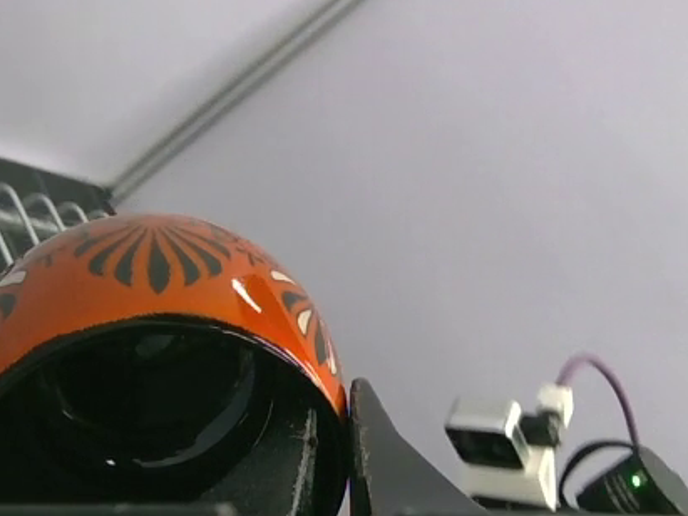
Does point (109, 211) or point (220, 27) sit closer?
point (220, 27)

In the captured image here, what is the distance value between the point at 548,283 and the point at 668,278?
14.4cm

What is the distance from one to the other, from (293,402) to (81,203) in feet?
3.016

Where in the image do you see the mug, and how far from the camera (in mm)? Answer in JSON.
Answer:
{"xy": [146, 299], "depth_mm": 110}

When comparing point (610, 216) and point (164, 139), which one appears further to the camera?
point (164, 139)

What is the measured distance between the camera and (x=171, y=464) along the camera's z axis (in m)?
0.152

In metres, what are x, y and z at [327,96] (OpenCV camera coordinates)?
(-0.024, -0.232, 0.972)

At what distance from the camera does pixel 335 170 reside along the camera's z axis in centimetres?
95.6

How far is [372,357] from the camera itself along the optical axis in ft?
2.970

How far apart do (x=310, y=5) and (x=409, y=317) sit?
46.1cm

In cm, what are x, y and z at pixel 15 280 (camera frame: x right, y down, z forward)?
(-6.1, 0.4, 12.1)

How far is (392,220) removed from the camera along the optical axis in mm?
922

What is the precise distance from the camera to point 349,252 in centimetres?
93.5

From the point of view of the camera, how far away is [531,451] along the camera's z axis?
379 millimetres

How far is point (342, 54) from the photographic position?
0.972 meters

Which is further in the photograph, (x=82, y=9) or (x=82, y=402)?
(x=82, y=9)

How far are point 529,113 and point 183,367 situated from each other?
2.650 ft

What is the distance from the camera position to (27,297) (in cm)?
11.5
